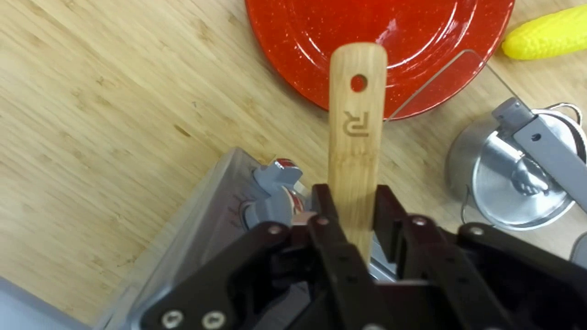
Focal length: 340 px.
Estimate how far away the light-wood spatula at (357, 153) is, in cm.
15.3
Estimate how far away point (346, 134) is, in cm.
15.1
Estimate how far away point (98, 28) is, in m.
0.311
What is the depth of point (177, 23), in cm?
31.8
